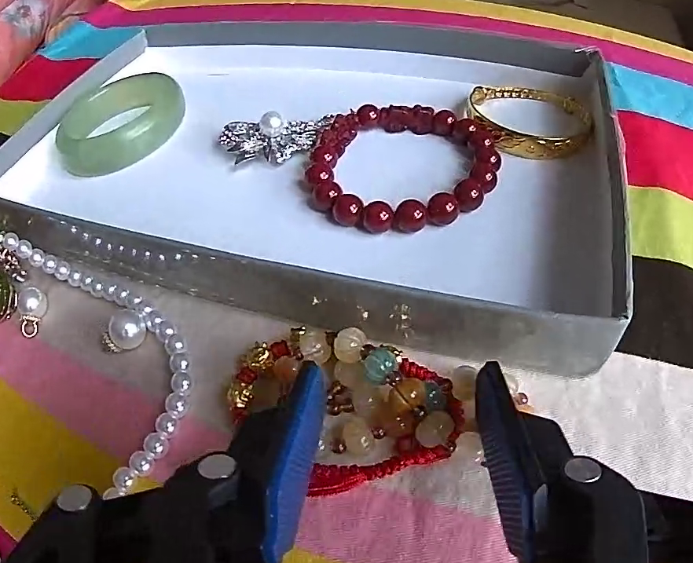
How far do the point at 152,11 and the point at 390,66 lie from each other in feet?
1.05

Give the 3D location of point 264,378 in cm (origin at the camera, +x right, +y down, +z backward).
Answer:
(-2.5, 2.9, -14.0)

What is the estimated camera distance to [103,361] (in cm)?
15.6

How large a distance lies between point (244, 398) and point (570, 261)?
117mm

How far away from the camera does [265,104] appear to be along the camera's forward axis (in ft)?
0.80

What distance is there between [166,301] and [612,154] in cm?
17.3

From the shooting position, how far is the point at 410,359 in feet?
0.47

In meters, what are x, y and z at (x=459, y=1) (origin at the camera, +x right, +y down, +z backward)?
(0.085, -0.223, -0.332)

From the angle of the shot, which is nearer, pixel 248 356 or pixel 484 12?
pixel 248 356

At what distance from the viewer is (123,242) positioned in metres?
0.16

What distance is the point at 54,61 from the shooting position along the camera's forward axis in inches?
14.59

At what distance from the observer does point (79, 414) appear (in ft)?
0.47

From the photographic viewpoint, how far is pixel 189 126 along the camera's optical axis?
0.785ft

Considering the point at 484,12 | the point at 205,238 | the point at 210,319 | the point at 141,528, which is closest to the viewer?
the point at 141,528

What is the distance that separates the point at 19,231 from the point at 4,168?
0.06 m

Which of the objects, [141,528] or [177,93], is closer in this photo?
[141,528]

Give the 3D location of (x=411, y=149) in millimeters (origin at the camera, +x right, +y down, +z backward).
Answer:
(28, -58, -206)

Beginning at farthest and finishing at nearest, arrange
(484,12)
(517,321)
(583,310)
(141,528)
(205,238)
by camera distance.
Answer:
(484,12), (205,238), (583,310), (517,321), (141,528)

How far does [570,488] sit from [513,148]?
0.16 m

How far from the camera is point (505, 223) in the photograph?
0.17 meters

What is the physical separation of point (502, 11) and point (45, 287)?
350mm

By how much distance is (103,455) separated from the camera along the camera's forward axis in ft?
0.44

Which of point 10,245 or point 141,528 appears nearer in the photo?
point 141,528
